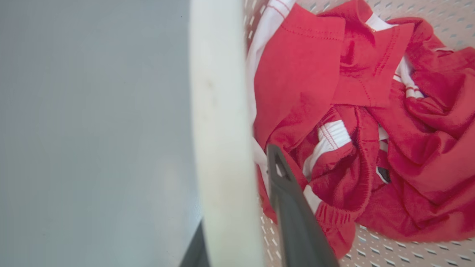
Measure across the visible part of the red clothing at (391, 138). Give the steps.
Physical size ≈ 18.3 cm
Edges: (376, 19), (404, 239)
Size in the image = √((404 − 376)² + (239 − 19)²) = 222 px
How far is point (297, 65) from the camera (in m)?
0.14
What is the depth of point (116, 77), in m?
0.17
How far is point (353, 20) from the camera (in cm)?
15.1
